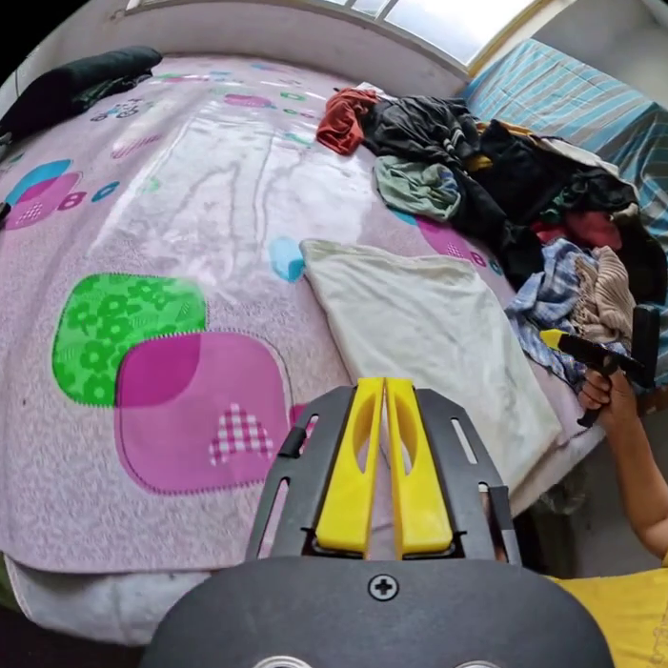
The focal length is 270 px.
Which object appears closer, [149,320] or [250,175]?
[149,320]

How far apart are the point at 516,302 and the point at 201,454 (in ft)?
2.22

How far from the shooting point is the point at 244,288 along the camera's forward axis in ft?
1.05

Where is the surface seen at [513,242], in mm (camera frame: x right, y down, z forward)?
(501, -289, 655)

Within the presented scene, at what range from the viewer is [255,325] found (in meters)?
0.30

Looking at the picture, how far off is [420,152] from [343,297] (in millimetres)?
653

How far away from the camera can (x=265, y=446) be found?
0.23m

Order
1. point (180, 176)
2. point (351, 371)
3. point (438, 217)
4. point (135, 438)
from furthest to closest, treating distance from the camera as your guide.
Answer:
point (438, 217) > point (180, 176) > point (351, 371) > point (135, 438)

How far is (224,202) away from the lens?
403 mm

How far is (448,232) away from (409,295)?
1.195 ft

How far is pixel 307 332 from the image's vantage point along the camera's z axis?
0.31 meters

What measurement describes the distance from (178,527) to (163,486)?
3.6 centimetres

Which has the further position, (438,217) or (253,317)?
(438,217)

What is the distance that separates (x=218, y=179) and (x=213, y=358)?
36.2 centimetres

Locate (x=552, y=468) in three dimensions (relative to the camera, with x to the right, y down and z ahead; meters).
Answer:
(0.409, 0.239, 0.351)

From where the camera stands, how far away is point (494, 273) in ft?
2.03

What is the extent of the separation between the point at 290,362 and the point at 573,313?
2.382 feet

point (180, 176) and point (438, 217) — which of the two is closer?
point (180, 176)

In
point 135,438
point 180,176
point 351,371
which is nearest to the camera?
point 135,438

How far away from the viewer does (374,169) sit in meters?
0.67

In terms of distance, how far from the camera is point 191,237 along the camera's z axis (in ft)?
1.12

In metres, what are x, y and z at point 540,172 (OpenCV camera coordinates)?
(0.747, -0.676, 0.753)

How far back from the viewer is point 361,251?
0.41m
